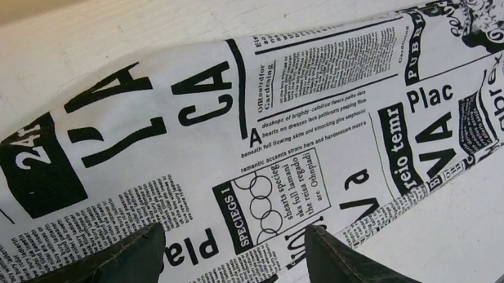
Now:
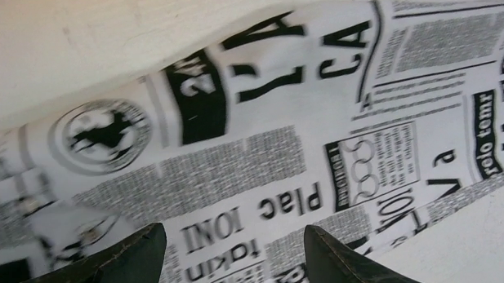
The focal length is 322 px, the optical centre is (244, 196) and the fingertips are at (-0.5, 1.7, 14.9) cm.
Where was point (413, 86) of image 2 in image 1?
[306, 113]
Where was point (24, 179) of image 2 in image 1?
out of view
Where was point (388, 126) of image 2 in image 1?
[286, 157]
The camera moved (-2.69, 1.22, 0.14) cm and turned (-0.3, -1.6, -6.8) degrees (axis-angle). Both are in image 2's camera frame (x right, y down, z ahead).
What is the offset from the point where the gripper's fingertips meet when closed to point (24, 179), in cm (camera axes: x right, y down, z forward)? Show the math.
In image 1: out of view, so can't triangulate
Depth ~ 18.9 cm
Right of the camera ~ -13.1 cm
Down from the camera ~ -1.0 cm
From the fingertips = (right, down, depth) - fingertips = (-13.1, -1.0, 18.9) - (-0.5, 1.7, 14.9) = (-12.6, -2.7, 4.0) cm
Between the fingers? no
